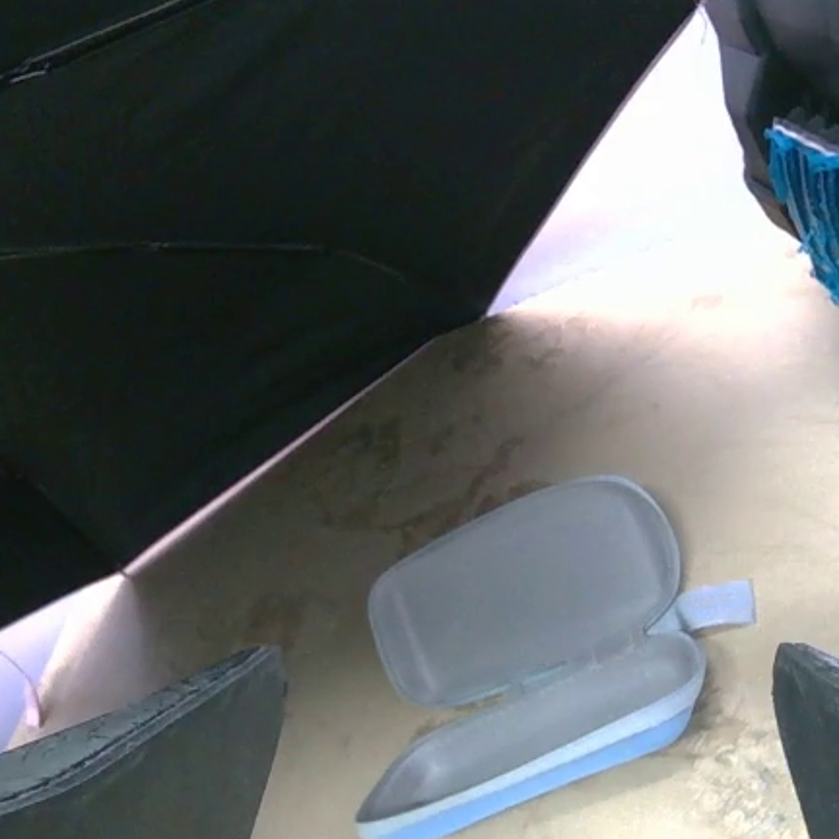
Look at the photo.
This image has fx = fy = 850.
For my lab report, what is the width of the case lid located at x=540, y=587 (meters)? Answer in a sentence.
A gripper closing on the case lid located at x=540, y=587 needs an opening of about 0.09m.
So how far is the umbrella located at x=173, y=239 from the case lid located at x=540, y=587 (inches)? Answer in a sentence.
A string stretched from the umbrella located at x=173, y=239 to the case lid located at x=540, y=587 would measure 12in.
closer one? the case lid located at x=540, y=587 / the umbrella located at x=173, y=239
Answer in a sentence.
Between the umbrella located at x=173, y=239 and the case lid located at x=540, y=587, the nearer to the camera turns out to be the case lid.
